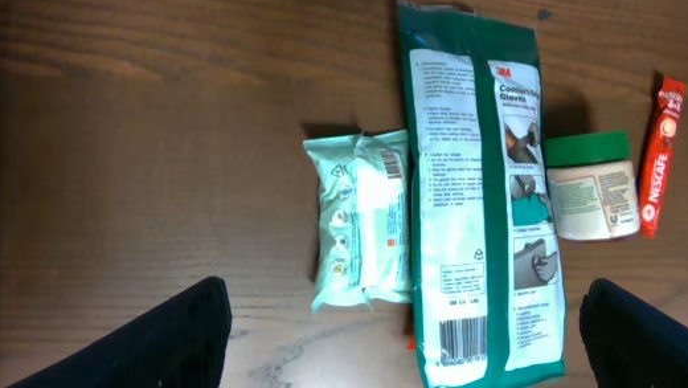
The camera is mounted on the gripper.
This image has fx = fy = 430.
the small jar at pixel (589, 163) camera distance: 325 millimeters
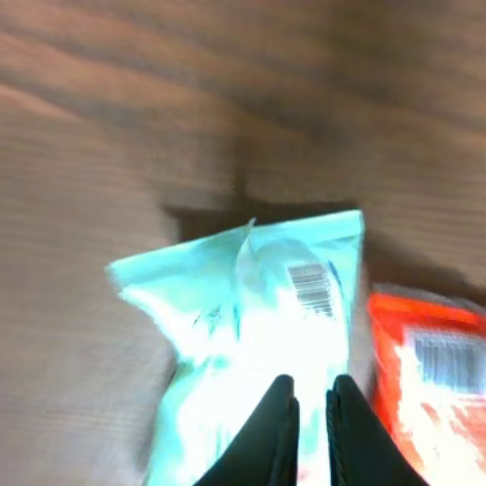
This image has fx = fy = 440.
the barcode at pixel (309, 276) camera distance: 137 millimeters
